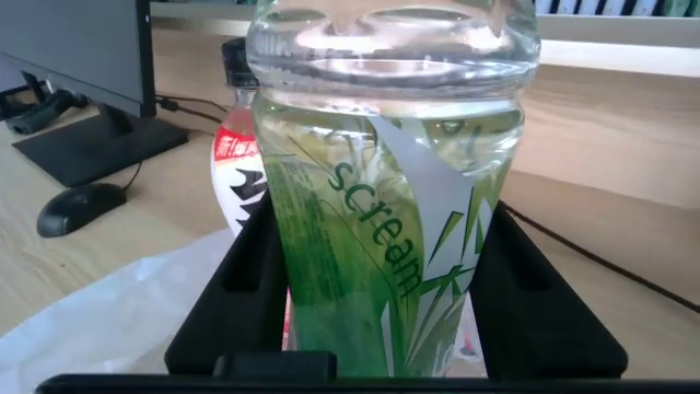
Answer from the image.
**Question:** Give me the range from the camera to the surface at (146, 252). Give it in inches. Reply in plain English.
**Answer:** Around 13.9 in.

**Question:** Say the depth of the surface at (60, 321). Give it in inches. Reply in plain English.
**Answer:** About 9.8 in from the camera.

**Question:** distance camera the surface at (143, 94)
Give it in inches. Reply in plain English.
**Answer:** Its depth is about 14.4 in.

